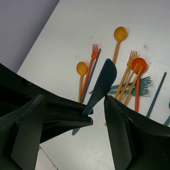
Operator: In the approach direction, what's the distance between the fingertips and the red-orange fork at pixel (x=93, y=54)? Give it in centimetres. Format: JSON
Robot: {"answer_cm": 33.9}
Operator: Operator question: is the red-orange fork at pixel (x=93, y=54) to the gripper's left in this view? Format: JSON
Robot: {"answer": false}
